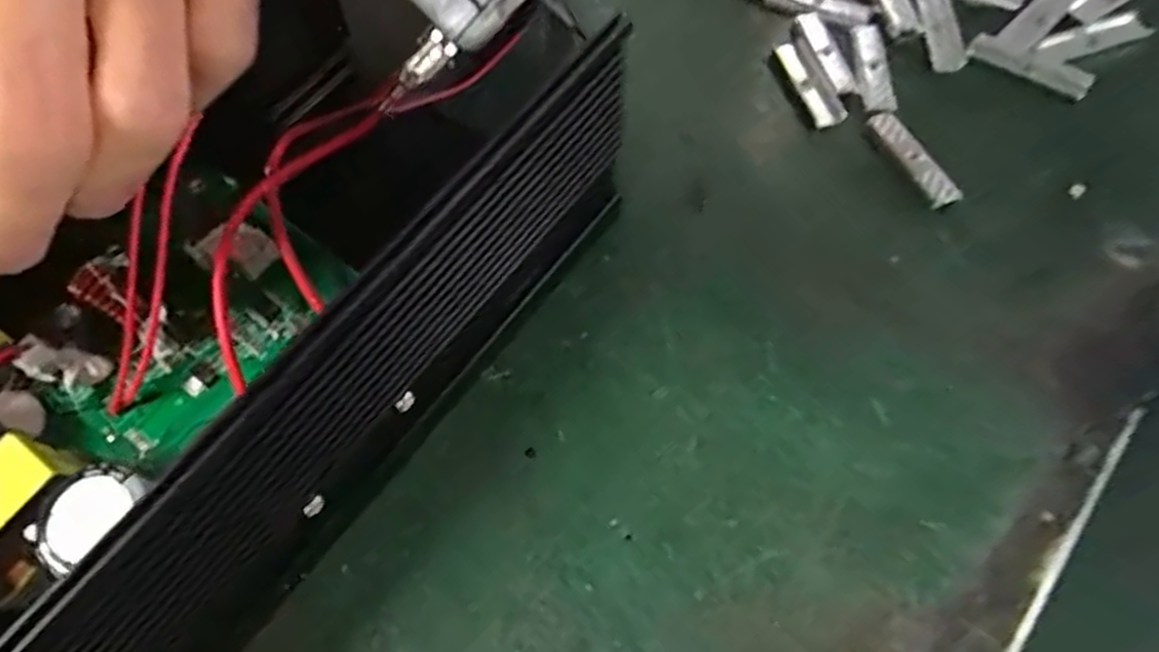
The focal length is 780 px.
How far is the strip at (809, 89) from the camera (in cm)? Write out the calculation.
Endpoints: (785, 42), (833, 127)
Actual size ≈ 2.6 cm
Size in the image = √((833 − 785)² + (127 − 42)²) = 98 px
Depth = focal length × actual size / size in the image = 780 × 2.6 / 98 = 20.7 cm
